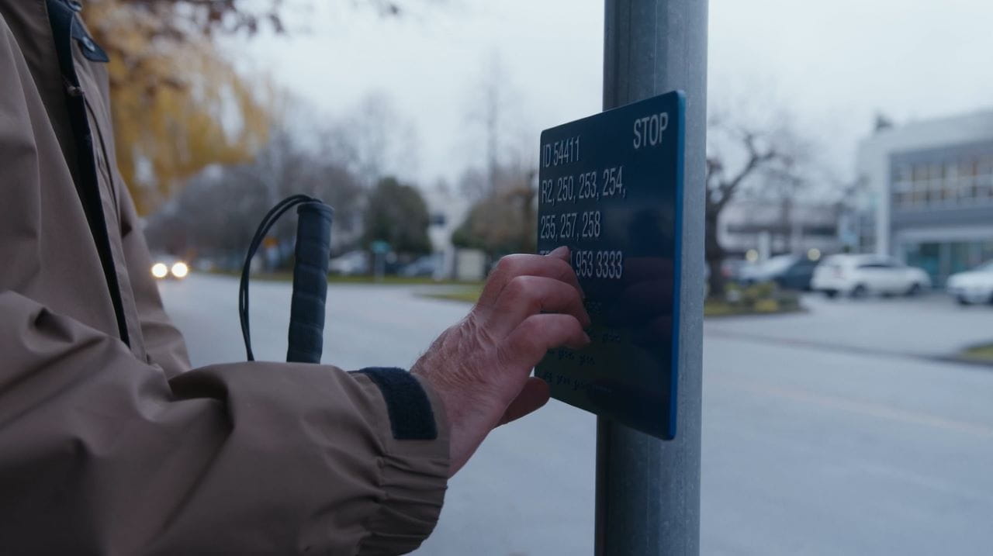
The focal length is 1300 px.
1. Which one is closer to the lens, the street sign at column 619, row 258 or the black cane grip, in this image?
The street sign
2. What's the camera's distance to the point at column 672, row 7 in centimeters?
Approximately 117.3cm
3. Is the point at column 667, row 51 out past 180cm from the camera? (yes/no)
No
4. Less than 200cm between the lens and the point at column 51, row 66? (yes/no)
Yes
5. Distance of the point at column 640, row 225 from the lens in centimeters?
Approximately 105.8cm
